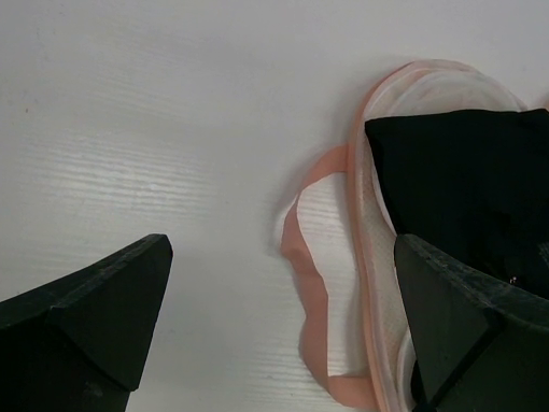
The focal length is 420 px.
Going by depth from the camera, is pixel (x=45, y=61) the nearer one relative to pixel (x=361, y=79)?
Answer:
yes
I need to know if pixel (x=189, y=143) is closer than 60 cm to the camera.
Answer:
yes
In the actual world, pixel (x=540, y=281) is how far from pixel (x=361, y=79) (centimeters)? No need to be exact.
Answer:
The distance from pixel (x=540, y=281) to pixel (x=361, y=79) is 20 cm.
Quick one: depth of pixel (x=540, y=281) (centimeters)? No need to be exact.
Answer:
In this image, the depth of pixel (x=540, y=281) is roughly 29 cm.
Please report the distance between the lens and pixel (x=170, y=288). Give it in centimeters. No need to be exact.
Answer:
In camera coordinates, pixel (x=170, y=288) has a depth of 28 cm.
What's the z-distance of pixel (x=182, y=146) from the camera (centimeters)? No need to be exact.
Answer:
Judging by eye, pixel (x=182, y=146) is 29 cm from the camera.
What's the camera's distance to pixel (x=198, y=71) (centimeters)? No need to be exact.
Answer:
The depth of pixel (x=198, y=71) is 29 cm.
